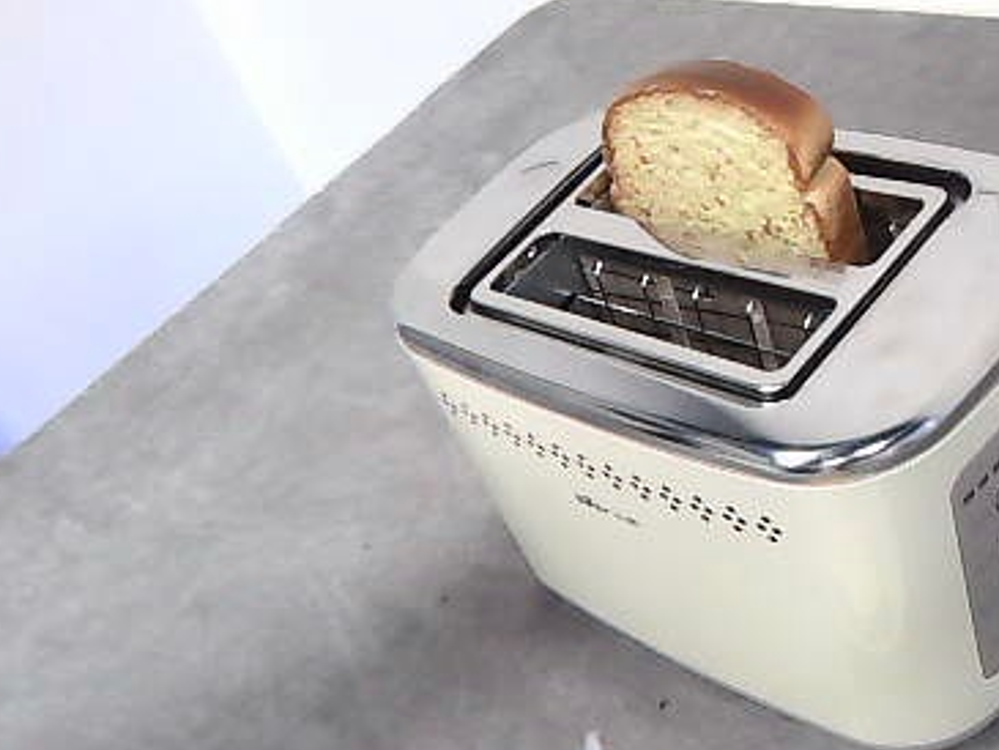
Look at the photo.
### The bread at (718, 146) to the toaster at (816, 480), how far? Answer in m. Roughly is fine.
0.14 metres

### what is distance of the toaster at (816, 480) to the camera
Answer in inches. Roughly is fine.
14 inches

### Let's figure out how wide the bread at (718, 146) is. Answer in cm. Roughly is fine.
6 centimetres

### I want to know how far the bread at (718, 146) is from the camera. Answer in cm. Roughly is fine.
43 centimetres

